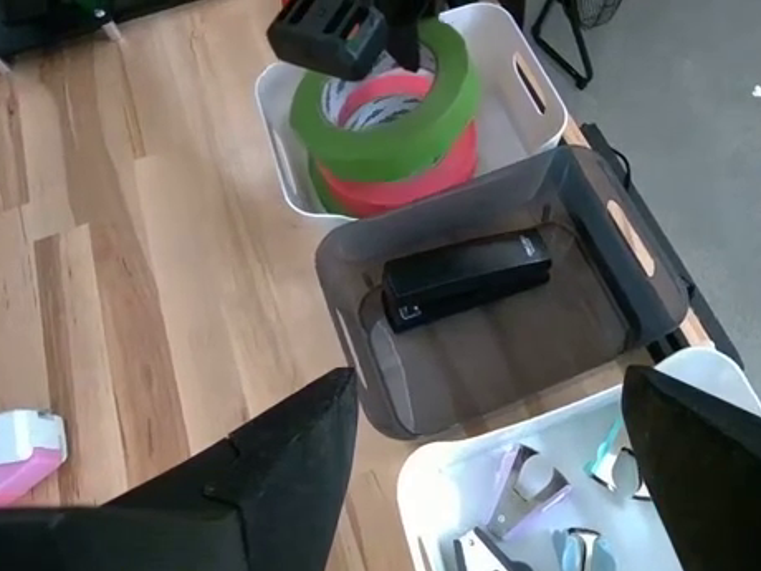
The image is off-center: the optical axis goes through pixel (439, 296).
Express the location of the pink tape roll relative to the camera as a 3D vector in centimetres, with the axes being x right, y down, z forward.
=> (-2.2, -7.2, 36.4)
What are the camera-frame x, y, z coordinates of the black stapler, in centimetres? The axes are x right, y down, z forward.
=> (1.1, -1.0, 35.6)
